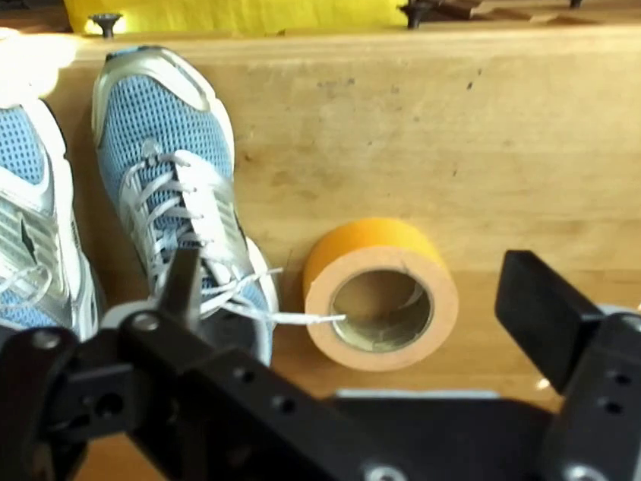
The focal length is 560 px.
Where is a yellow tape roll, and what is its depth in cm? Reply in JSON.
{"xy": [381, 248], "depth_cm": 41.3}
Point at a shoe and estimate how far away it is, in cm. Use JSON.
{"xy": [0, 274], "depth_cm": 33.8}
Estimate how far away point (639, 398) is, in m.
0.086
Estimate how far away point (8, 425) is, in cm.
8.6
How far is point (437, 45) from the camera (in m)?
0.401
